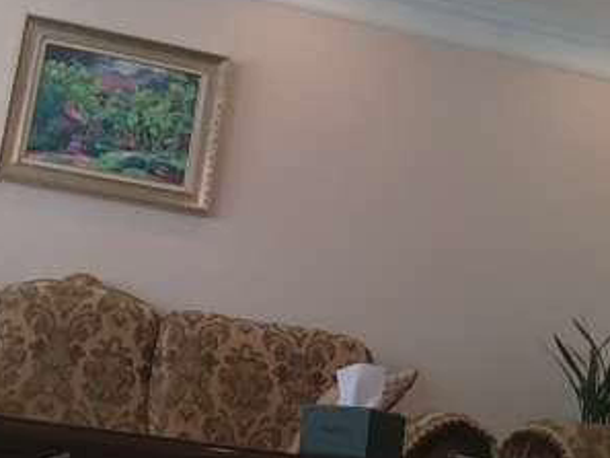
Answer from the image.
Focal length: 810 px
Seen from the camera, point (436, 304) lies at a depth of 10 ft.
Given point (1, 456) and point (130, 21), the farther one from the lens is point (130, 21).
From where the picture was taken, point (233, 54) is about 10 ft away.
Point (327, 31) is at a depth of 11 ft.
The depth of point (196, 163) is 10 ft.
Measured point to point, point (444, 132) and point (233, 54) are 3 ft apart.
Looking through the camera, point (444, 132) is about 11 ft away.
